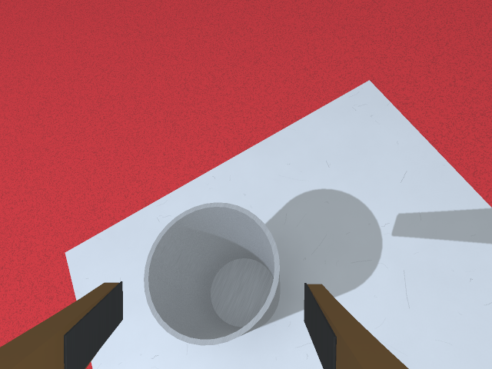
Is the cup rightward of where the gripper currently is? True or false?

False.

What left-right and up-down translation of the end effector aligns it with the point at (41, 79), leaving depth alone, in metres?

Correction is 0.244 m left and 0.162 m up.

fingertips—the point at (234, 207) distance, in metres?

Approximately 0.097 m.

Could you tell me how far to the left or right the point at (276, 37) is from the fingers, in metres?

0.049 m right to line up with the point at (276, 37).

